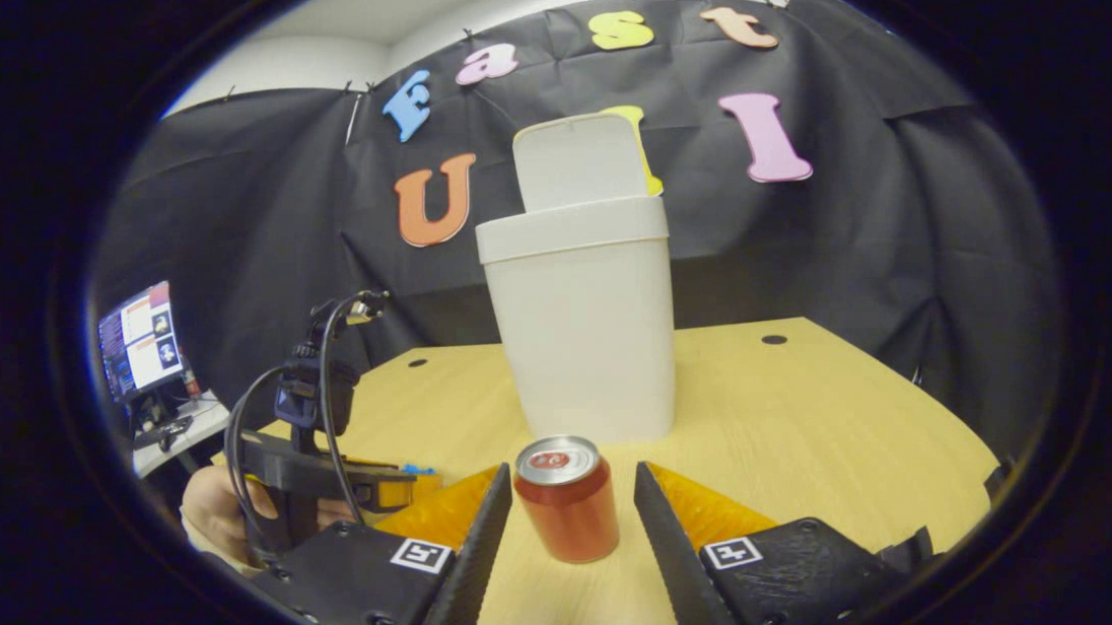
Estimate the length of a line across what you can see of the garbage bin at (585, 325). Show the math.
True size ≈ 18.4 cm
Opposite edges: (491, 300), (670, 267)
Size in the image = √((670 - 491)² + (300 - 267)²) = 182 px
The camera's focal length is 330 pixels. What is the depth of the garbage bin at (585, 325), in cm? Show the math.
Depth = focal length × true size / size in the image = 330 × 18.4 / 182 = 33.4 cm
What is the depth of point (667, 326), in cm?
32.2
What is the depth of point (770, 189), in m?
0.57
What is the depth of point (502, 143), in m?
0.74
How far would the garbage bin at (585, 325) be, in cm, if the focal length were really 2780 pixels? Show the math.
Depth = focal length × true size / size in the image = 2780 × 18.4 / 182 = 281.1 cm
